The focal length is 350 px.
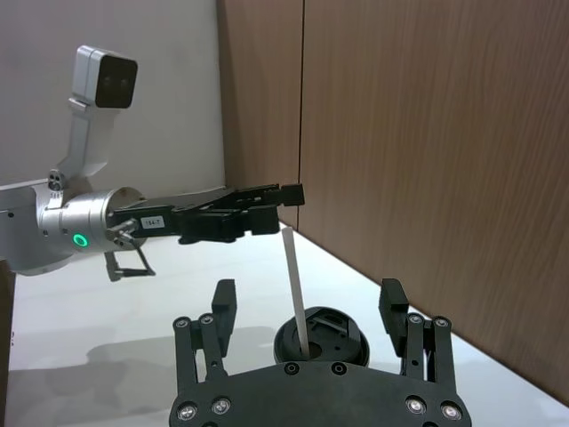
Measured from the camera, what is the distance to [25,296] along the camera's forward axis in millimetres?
555

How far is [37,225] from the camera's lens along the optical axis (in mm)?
315

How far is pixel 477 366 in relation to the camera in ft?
1.395

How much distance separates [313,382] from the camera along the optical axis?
4.54 inches

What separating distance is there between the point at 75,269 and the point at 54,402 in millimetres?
295

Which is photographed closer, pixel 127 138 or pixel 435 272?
pixel 435 272

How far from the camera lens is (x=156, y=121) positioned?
0.893 metres

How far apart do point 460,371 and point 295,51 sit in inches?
22.46

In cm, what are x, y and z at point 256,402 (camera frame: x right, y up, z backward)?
(-0.9, -6.0, -11.0)

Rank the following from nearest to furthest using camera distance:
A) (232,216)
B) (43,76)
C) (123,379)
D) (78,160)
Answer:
(232,216) → (78,160) → (123,379) → (43,76)

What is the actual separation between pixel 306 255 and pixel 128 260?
13.08 inches

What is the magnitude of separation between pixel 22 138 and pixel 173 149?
1.086 ft

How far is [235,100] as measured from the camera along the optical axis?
34.85 inches

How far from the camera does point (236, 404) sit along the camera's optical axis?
0.109 metres

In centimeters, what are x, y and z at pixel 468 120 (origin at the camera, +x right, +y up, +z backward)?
(21.1, 10.7, -40.0)

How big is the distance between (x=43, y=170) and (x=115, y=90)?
0.675 m

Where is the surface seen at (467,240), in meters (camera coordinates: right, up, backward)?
(0.227, -0.034, -0.435)

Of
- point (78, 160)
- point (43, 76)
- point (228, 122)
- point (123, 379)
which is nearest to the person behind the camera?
point (78, 160)

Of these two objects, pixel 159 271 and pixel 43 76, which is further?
pixel 43 76

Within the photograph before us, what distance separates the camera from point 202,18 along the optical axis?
853mm

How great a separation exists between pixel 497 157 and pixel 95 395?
52.0cm

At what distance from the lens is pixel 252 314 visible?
51.2cm

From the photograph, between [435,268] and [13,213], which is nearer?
[13,213]
